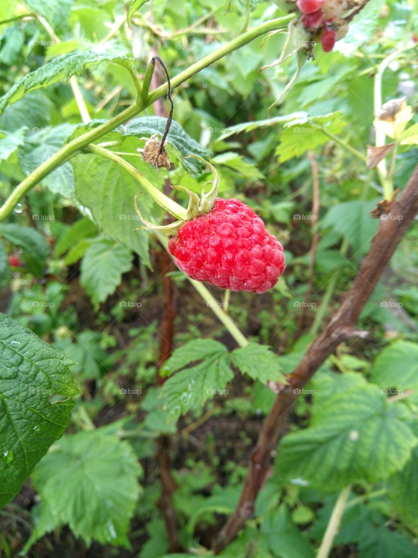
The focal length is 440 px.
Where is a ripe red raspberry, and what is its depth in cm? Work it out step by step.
Pixel: (228, 249)
Edge pixels: (178, 233), (284, 265)
Span in the image = √((284 − 178)² + (265 − 233)²) = 111 px
Physical span ≈ 2.4 cm
Depth = focal length × physical span / span in the image = 440 × 2.4 / 111 = 9.5 cm
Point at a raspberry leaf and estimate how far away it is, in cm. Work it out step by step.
Pixel: (112, 199)
Edge pixels: (85, 154), (148, 265)
Span in the image = √((148 − 85)² + (265 − 154)²) = 128 px
Physical span ≈ 3.7 cm
Depth = focal length × physical span / span in the image = 440 × 3.7 / 128 = 12.7 cm
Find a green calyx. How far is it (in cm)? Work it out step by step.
Pixel: (191, 207)
Edge pixels: (136, 230), (218, 181)
Span in the image = √((218 − 136)² + (230 − 181)²) = 96 px
Physical span ≈ 2.0 cm
Depth = focal length × physical span / span in the image = 440 × 2.0 / 96 = 9.2 cm
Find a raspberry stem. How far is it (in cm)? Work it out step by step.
Pixel: (143, 183)
Edge pixels: (92, 144), (187, 219)
Span in the image = √((187 − 92)² + (219 − 144)²) = 121 px
Physical span ≈ 2.5 cm
Depth = focal length × physical span / span in the image = 440 × 2.5 / 121 = 9.1 cm
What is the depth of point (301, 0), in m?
0.081
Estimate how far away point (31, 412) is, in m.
0.085
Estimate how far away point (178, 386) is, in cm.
14.8
